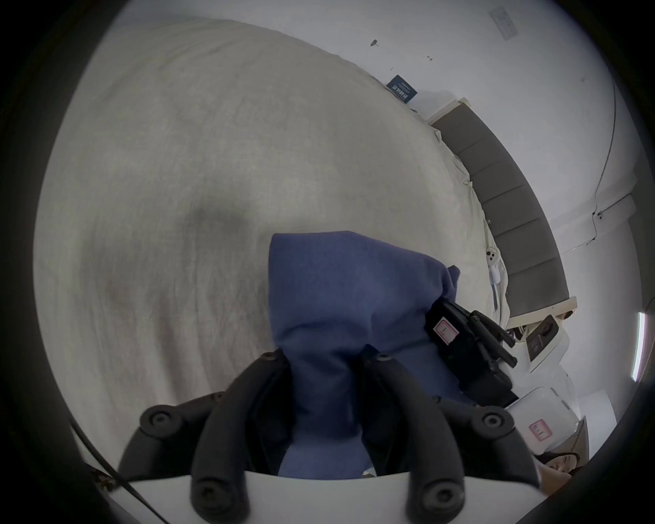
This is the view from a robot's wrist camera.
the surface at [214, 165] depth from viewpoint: 11.3 cm
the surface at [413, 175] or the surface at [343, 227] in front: the surface at [343, 227]
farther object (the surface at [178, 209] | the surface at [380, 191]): the surface at [380, 191]
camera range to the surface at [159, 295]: 7.8 cm
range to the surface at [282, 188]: 14.4 cm
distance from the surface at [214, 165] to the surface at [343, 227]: 11.9 cm
